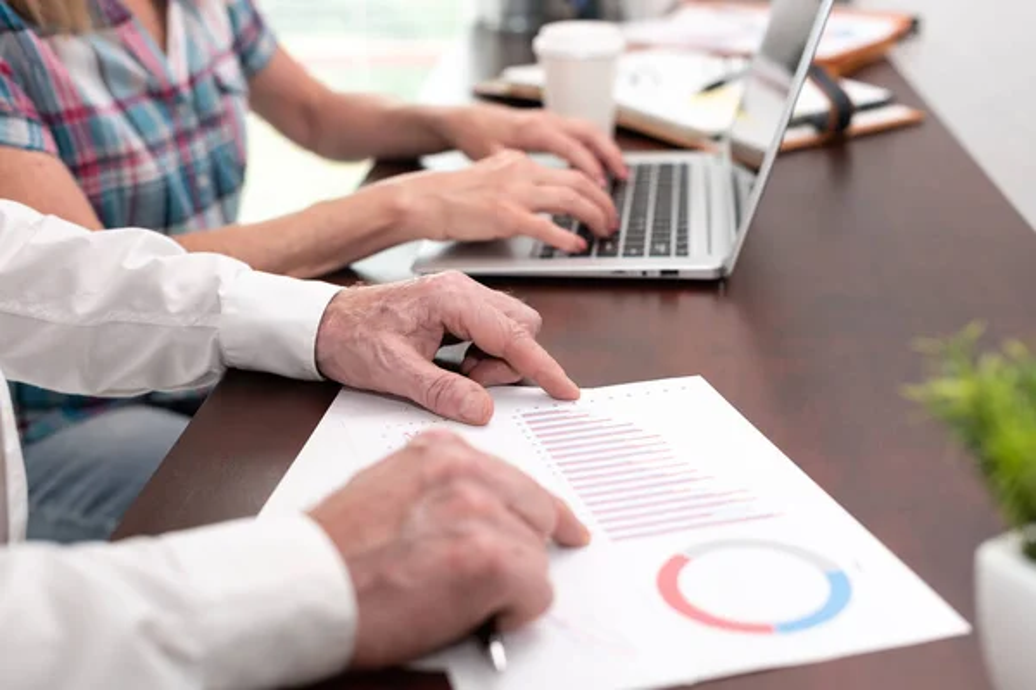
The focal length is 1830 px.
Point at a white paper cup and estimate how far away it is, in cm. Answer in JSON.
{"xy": [581, 69], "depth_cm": 178.8}
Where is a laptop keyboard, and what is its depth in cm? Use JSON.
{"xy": [641, 216], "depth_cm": 158.2}
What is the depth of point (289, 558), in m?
1.041
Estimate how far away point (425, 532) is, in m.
1.057
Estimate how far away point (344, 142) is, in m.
1.933
